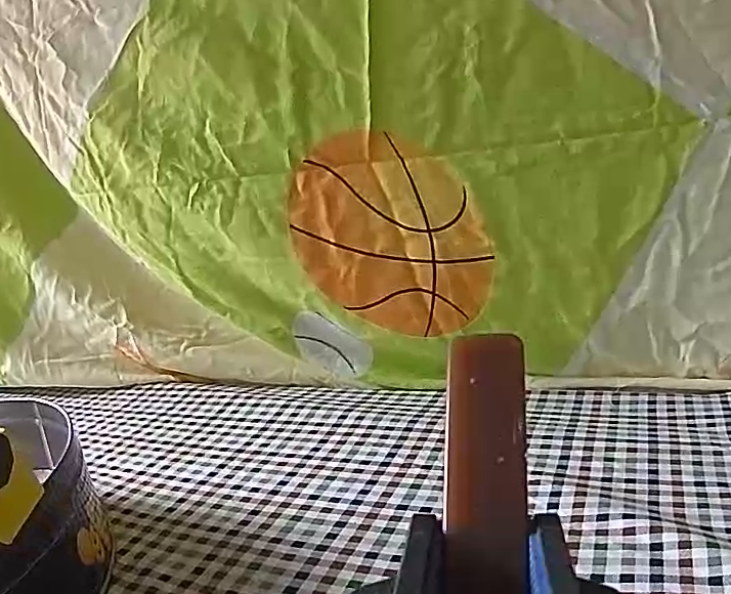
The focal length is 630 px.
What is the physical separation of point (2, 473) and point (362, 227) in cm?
33.7

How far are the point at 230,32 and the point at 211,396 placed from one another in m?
0.303

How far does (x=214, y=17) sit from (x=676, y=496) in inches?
18.47

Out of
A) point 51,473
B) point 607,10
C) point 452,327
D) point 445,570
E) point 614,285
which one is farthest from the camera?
point 452,327

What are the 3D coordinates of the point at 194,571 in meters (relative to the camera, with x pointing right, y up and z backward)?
(-0.092, -0.135, -0.290)

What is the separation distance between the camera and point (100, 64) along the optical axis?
497mm

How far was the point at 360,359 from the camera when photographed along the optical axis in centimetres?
51.4

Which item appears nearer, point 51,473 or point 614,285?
point 51,473

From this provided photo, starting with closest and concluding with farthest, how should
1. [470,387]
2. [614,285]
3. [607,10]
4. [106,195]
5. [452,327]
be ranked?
[470,387] < [607,10] < [614,285] < [452,327] < [106,195]

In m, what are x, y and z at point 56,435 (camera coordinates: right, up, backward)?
(-0.207, -0.084, -0.374)

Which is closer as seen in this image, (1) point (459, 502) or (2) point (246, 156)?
(1) point (459, 502)

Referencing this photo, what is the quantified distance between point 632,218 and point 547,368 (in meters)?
0.131

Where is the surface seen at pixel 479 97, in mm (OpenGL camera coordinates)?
(75, 140, -420)

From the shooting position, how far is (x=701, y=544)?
0.248 meters

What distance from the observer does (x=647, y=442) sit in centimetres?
36.5

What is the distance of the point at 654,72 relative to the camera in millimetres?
382

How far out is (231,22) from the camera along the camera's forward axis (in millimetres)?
455

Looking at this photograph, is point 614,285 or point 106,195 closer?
point 614,285

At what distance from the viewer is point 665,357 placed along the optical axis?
0.431m

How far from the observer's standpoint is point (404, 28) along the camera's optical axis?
0.423 m

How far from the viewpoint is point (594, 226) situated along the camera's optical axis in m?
0.419

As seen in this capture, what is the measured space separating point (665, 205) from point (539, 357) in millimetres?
149

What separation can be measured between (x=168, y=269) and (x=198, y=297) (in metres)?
0.037
